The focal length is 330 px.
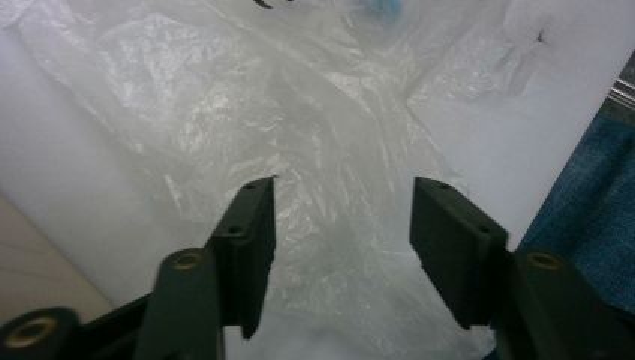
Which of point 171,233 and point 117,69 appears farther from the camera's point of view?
point 117,69

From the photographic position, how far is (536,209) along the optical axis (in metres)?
0.157

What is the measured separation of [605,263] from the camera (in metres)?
0.177

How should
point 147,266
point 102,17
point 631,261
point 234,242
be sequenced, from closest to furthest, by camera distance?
point 234,242, point 147,266, point 631,261, point 102,17

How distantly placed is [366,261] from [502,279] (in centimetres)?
8.1

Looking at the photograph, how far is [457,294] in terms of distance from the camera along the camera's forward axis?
0.259ft

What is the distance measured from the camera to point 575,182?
213 millimetres

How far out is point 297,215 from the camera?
6.24 inches

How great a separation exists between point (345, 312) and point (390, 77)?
0.128m

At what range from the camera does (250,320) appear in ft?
0.249

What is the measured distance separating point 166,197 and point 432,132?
141 millimetres

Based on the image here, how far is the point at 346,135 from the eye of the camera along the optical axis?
173 mm

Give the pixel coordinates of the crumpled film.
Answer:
(322, 173)

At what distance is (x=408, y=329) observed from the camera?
139 mm

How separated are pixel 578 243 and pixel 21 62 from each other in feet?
1.135

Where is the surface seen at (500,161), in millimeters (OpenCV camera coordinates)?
(94, -10, 166)

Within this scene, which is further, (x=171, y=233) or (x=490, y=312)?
(x=171, y=233)

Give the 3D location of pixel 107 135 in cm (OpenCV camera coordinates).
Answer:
(-11.4, -2.4, 17.5)

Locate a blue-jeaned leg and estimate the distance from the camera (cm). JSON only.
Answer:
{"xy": [592, 203], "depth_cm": 20.4}
